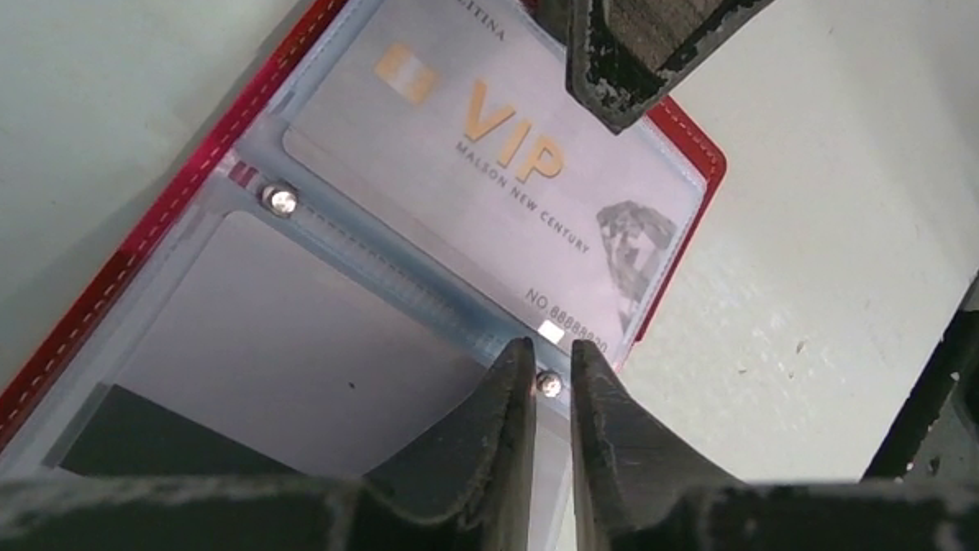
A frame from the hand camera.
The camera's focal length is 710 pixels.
### How far must the jaws travel forward to reach the level of the thin card located at x=440, y=128?
3.2 cm.

### How distant is the red card holder located at x=92, y=307 from the gripper fingertips?
8.4 cm.

### How far does the thin card located at x=440, y=128 sit to either side of the jaws?
2.2 cm left.

